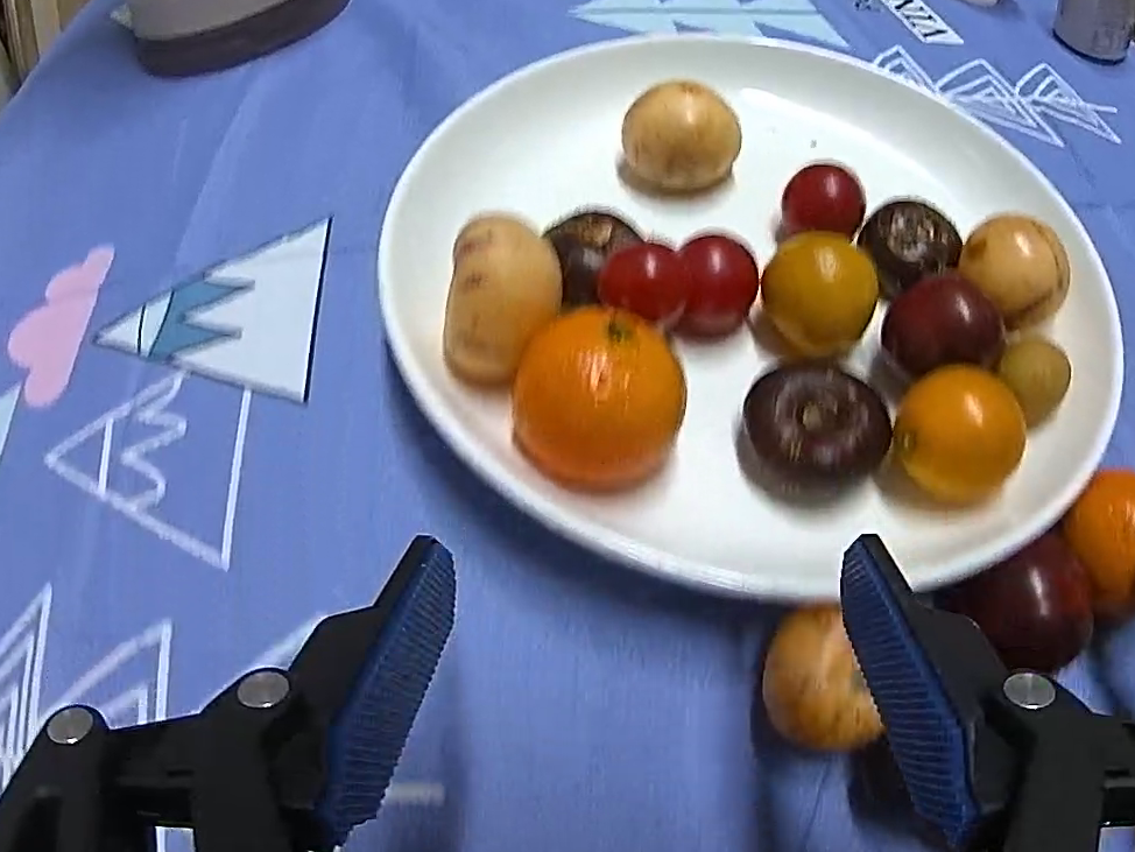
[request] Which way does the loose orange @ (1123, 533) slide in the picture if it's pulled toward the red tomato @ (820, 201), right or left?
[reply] left
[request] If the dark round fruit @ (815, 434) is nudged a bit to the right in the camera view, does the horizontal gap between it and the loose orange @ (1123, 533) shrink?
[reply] yes
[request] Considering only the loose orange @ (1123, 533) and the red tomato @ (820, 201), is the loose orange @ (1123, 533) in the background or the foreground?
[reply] the foreground
